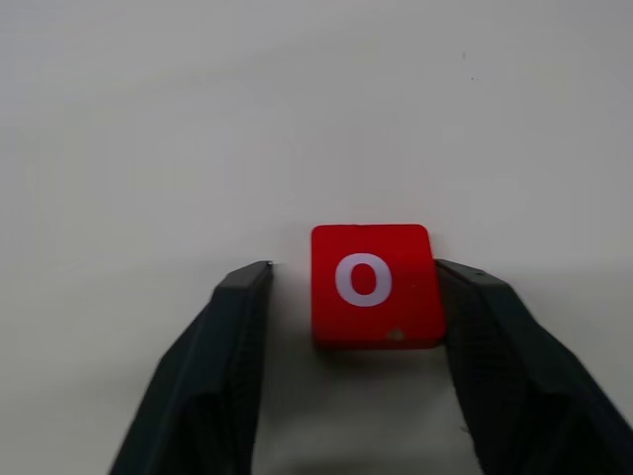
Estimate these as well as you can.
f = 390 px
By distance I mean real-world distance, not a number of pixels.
- the point at [332, 452]–the point at [389, 259] distance: 5 cm
- distance from camera to the point at [502, 332]: 7 cm
- the point at [332, 452] depth from viewpoint: 9 cm
- the point at [332, 455] depth (from camera): 9 cm
- deeper of the point at [389, 259] and the point at [476, 452]: the point at [389, 259]
- viewer distance to the point at [349, 425]: 9 cm
- d(the point at [502, 332], the point at [306, 449]): 5 cm
- estimated depth of the point at [306, 449]: 9 cm
